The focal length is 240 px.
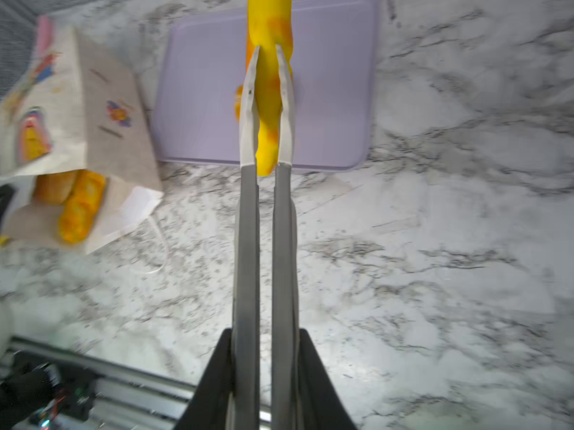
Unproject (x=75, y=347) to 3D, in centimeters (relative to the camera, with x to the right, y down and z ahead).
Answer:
(-38.5, 22.6, 41.3)

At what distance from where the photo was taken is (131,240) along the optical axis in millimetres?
417

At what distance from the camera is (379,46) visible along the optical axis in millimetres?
370

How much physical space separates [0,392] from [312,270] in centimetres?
48.5

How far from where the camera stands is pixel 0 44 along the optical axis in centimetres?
51.4

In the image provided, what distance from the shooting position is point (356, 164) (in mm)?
355

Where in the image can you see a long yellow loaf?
(271, 93)

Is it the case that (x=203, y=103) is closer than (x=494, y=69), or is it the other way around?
(x=494, y=69)

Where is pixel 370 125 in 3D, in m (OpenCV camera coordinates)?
(0.120, -0.123, 0.358)

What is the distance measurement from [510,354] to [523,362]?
13mm

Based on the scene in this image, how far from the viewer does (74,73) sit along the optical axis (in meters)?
0.31

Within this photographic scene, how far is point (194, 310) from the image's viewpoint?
0.38 m

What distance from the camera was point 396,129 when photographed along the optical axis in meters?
0.35

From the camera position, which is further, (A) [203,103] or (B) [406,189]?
(A) [203,103]

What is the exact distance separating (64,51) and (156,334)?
0.43m

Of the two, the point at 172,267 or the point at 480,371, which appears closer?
the point at 480,371

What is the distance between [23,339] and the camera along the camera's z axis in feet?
1.44

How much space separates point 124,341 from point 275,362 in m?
0.45
